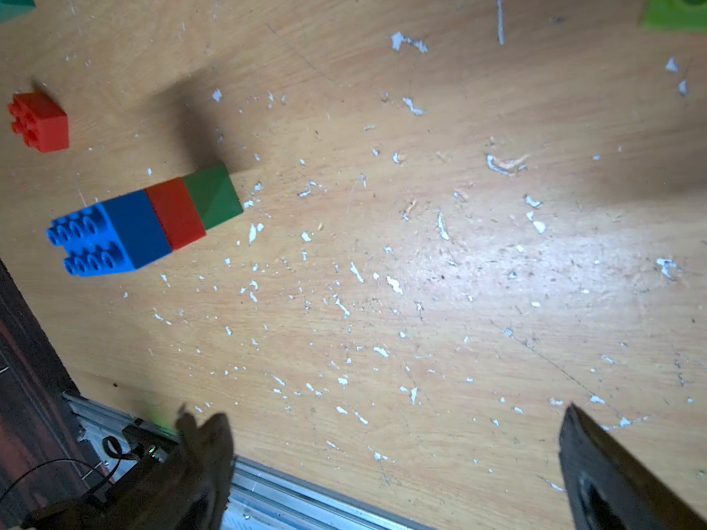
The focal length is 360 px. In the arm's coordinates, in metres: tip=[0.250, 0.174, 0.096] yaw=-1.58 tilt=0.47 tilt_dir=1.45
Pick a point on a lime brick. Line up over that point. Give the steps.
Lime brick: pixel (209, 186)
Where the gripper would land: (475, 269)
Error right in the picture ~ -0.153 m
Error up in the picture ~ 0.022 m
Picture right, in the arm's axes = (cos(yaw), sin(yaw)) = (cos(-1.58), sin(-1.58)) = (-0.009, -1.000)
Picture up, in the arm's axes = (-sin(yaw), cos(yaw)) = (1.000, -0.009)
Move = error right * picture right + error up * picture up = -0.153 * (-0.009, -1.000) + 0.022 * (1.000, -0.009) = (0.023, 0.153) m
New position = tip + move = (0.250, 0.174) + (0.023, 0.153) = (0.273, 0.327) m
Length of the move = sqrt(0.023**2 + 0.153**2) = 0.155 m
Lined up before moving (within 0.02 m)? 0.155 >= 0.02, so no
